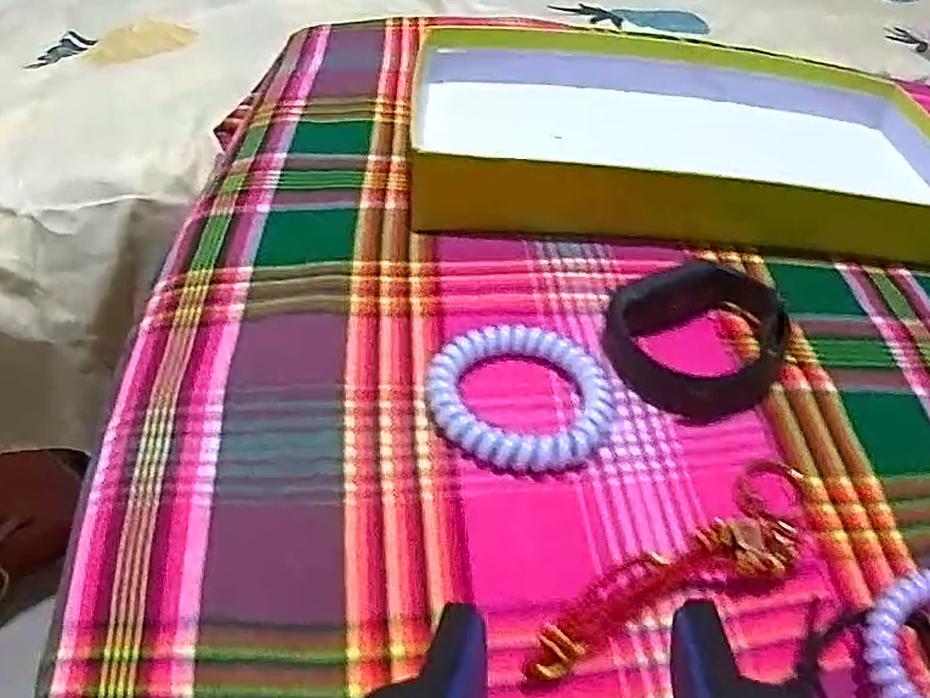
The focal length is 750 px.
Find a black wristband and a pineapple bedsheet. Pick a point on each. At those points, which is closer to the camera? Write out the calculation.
Black wristband: at (662, 300), depth ≈ 24.6 cm
Pineapple bedsheet: at (28, 113), depth ≈ 43.7 cm
Compare the depths: 24.6 < 43.7
Answer: black wristband
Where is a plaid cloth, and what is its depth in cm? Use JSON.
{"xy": [278, 529], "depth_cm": 18.0}
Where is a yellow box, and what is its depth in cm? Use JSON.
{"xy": [534, 130], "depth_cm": 33.5}
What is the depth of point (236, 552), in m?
0.173
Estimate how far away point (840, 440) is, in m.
0.231
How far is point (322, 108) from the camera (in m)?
0.329
